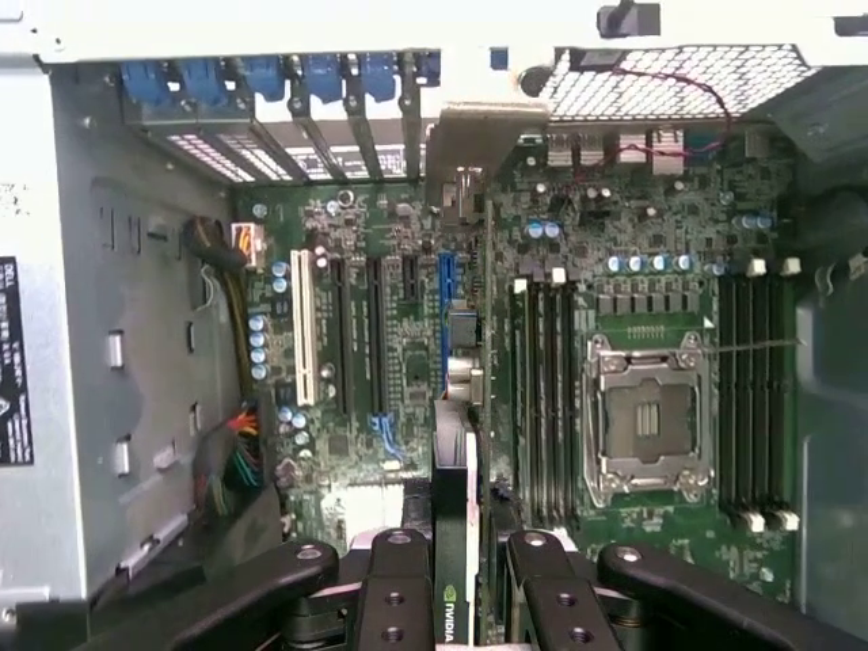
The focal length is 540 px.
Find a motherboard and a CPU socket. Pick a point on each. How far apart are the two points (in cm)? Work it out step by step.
Motherboard: at (625, 288), depth: about 31.2 cm
CPU socket: at (646, 426), depth: about 31.5 cm
Gap across the image: about 8.3 cm
Depth gap = 31.5 - 31.2 = 0.3 cm
Total distance = sqrt(gap across the image^2 + depth gap^2) = sqrt(8.3^2 + 0.3^2) = 8.3 cm
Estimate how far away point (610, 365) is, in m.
0.310
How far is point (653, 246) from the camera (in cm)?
31.1
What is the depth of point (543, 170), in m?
0.305
